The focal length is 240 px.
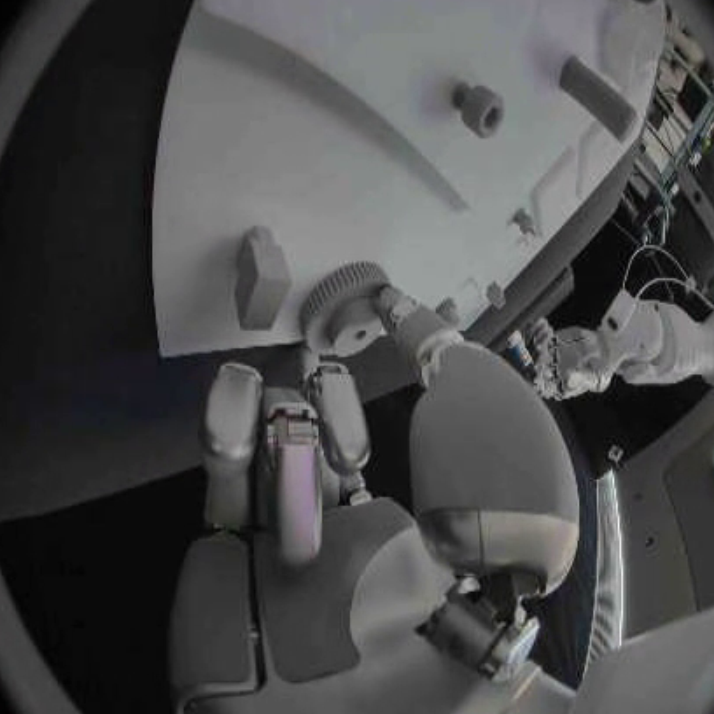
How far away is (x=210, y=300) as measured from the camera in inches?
3.69

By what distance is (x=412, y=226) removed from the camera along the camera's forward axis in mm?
122

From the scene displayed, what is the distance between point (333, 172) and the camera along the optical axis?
0.259ft

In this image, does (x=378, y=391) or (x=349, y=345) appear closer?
(x=349, y=345)

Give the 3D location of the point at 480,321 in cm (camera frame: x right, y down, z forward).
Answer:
(22.6, -5.4, 39.5)

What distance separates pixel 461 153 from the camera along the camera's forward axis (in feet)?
0.268

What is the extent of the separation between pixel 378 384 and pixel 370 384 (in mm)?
25

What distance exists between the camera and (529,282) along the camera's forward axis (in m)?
0.389

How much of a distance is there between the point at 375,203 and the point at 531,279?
0.450m

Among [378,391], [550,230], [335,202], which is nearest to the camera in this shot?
[335,202]

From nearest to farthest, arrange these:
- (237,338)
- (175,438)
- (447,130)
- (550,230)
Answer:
(447,130)
(237,338)
(175,438)
(550,230)

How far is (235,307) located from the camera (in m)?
0.105

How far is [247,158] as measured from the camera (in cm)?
6.1

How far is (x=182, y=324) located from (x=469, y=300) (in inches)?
11.01

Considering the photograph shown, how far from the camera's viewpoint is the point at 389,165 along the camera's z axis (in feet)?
0.281

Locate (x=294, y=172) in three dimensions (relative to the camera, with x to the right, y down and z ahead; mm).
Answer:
(-23, -52, 73)

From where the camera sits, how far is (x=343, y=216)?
0.318 ft

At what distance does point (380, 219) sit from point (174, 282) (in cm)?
9.5

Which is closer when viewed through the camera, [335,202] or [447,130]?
[447,130]

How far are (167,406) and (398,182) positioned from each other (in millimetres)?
179

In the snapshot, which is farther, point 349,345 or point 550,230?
point 550,230

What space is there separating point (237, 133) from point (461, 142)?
0.278 ft

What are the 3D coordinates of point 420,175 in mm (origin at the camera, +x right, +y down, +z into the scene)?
(29, -69, 96)
